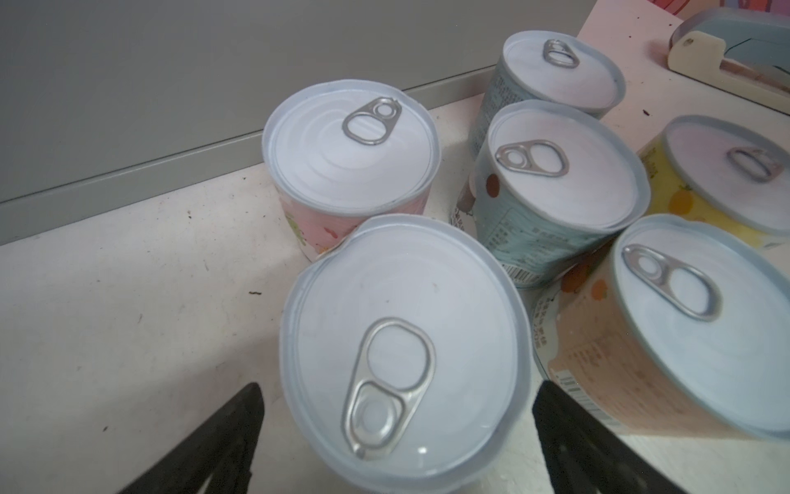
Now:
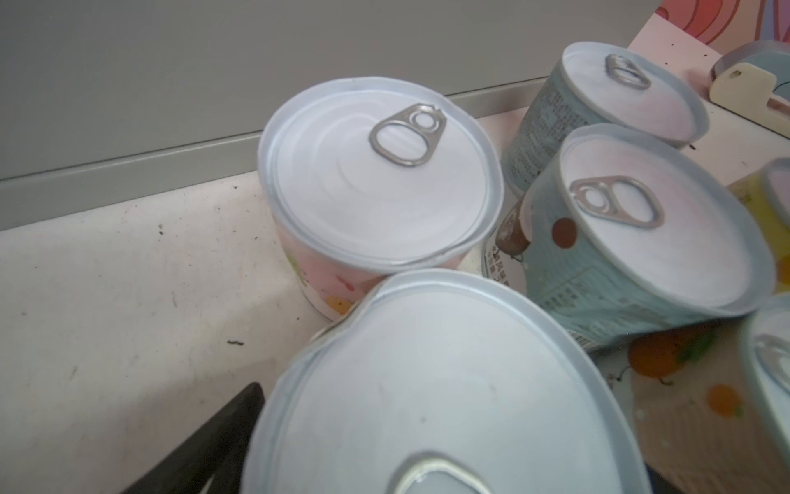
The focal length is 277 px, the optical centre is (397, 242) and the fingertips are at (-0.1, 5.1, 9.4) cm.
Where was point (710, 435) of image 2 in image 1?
[592, 315]
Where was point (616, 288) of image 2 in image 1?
[528, 221]
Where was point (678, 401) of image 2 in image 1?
[578, 300]
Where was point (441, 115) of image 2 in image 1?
[398, 104]
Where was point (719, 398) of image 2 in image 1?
[597, 289]
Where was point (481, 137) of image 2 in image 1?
[427, 119]
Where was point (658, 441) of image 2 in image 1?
[567, 332]
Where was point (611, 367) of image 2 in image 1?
[550, 294]
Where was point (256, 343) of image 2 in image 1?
[271, 293]
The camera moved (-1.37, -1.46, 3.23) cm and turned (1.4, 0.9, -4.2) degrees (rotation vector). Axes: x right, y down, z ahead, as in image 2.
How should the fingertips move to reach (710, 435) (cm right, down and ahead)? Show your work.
Same point in image 1: (592, 315)
Lens distortion: small
Corrected for the turn = (592, 315) rotated by (-1.4, -0.9, 4.2) degrees = (581, 335)
Parallax in x = 581 - 710 = -129 px
Pixels from centre = 581 - 397 = 184 px
Depth = (focal length × move right - pixels from centre × move ahead) / parallax = (277 × (-1.37) - 184 × 3.23) / (-129) = (-379.49 - 594.32) / (-129) = -973.81 / (-129) = 7.5 cm
Right of the camera ≈ 8.5 cm
Down from the camera ≈ 4.9 cm
Offset = (right, down, depth) - fingertips = (8.5, 4.9, 7.5) - (-0.1, 5.1, 9.4) = (8.6, -0.2, -1.9) cm
Between the fingers? no
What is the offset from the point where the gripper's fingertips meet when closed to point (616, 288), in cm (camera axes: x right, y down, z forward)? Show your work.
Same point in image 1: (528, 221)
Lens distortion: small
Corrected for the turn = (528, 221) rotated by (-1.4, -0.9, 4.2) degrees = (523, 237)
Parallax in x = 523 - 616 = -93 px
Pixels from centre = 523 - 397 = 126 px
Depth = (focal length × move right - pixels from centre × move ahead) / parallax = (277 × (-1.37) - 126 × 3.23) / (-93) = (-379.49 - 406.98) / (-93) = -786.47 / (-93) = 8.5 cm
Right of the camera = (x - centre x) × depth / focal length = (616 - 397) × 8.5 / 277 = 6.7 cm
Down from the camera = (y - centre y) × depth / focal length = (288 - 242) × 8.5 / 277 = 1.4 cm
Offset = (right, down, depth) - fingertips = (6.7, 1.4, 8.5) - (-0.1, 5.1, 9.4) = (6.8, -3.7, -0.9) cm
Between the fingers? no
